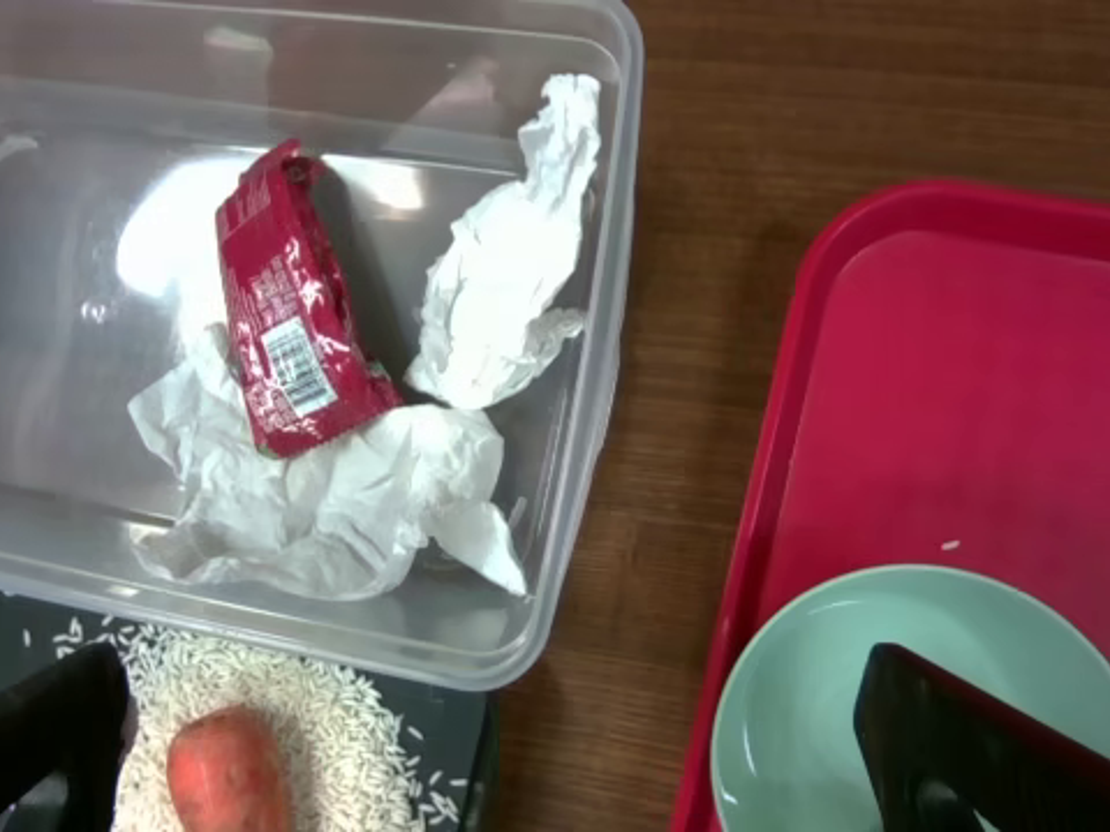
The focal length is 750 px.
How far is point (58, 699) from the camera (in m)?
0.080
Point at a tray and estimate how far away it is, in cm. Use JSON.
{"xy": [1000, 428], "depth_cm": 26.4}
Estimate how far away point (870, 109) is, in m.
0.287
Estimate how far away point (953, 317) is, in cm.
27.0
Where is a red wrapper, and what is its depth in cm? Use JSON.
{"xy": [317, 391], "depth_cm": 26.3}
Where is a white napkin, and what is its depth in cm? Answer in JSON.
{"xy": [491, 343], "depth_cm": 25.4}
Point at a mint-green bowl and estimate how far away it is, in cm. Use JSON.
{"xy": [789, 782], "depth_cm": 25.9}
